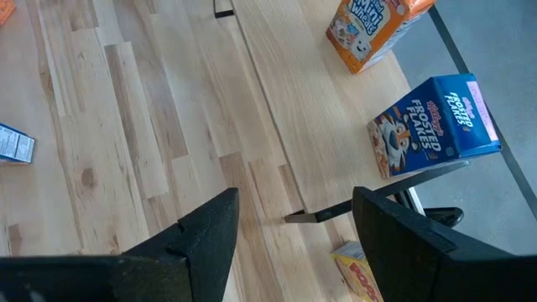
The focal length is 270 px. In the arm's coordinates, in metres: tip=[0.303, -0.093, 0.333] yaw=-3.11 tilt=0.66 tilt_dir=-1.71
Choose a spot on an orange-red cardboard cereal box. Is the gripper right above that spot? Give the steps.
Orange-red cardboard cereal box: pixel (372, 22)
Going straight down, the gripper lands at: (250, 223)
Gap right in the picture ≈ 0.111 m
Gap up in the picture ≈ 0.204 m
Picture right, in the arm's axes = (cos(yaw), sin(yaw)) = (cos(-3.11), sin(-3.11)) = (-1.000, -0.032)
Picture up, in the arm's axes = (-sin(yaw), cos(yaw)) = (0.032, -1.000)
Move = gap right · picture right + gap up · picture up = 0.111 · (-1.000, -0.032) + 0.204 · (0.032, -1.000) = (-0.104, -0.208) m
Target = tip + move = (0.303, -0.093) + (-0.104, -0.208) = (0.199, -0.301) m
Length of the move = √((-0.104)² + (-0.208)²) = 0.233 m
Lined up (within 0.02 m)? 0.233 ≥ 0.02, so no
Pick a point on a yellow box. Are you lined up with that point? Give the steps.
Yellow box: pixel (347, 256)
Going straight down, the gripper lands at: (250, 223)
Gap right in the picture ≈ 0.135 m
Gap up in the picture ≈ -0.046 m
Picture right, in the arm's axes = (cos(yaw), sin(yaw)) = (cos(-3.11), sin(-3.11)) = (-1.000, -0.032)
Picture up, in the arm's axes = (-sin(yaw), cos(yaw)) = (0.032, -1.000)
Move = gap right · picture right + gap up · picture up = 0.135 · (-1.000, -0.032) + (-0.046) · (0.032, -1.000) = (-0.136, 0.042) m
Target = tip + move = (0.303, -0.093) + (-0.136, 0.042) = (0.167, -0.051) m
Length of the move = √((-0.136)² + 0.042²) = 0.142 m
Lined up (within 0.02 m)? 0.142 ≥ 0.02, so no
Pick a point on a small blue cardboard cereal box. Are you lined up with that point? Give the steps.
Small blue cardboard cereal box: pixel (433, 130)
Going straight down, the gripper lands at: (250, 223)
Gap right in the picture ≈ 0.144 m
Gap up in the picture ≈ 0.073 m
Picture right, in the arm's axes = (cos(yaw), sin(yaw)) = (cos(-3.11), sin(-3.11)) = (-1.000, -0.032)
Picture up, in the arm's axes = (-sin(yaw), cos(yaw)) = (0.032, -1.000)
Move = gap right · picture right + gap up · picture up = 0.144 · (-1.000, -0.032) + 0.073 · (0.032, -1.000) = (-0.142, -0.078) m
Target = tip + move = (0.303, -0.093) + (-0.142, -0.078) = (0.161, -0.171) m
Length of the move = √((-0.142)² + (-0.078)²) = 0.162 m
Lined up (within 0.02 m)? 0.162 ≥ 0.02, so no
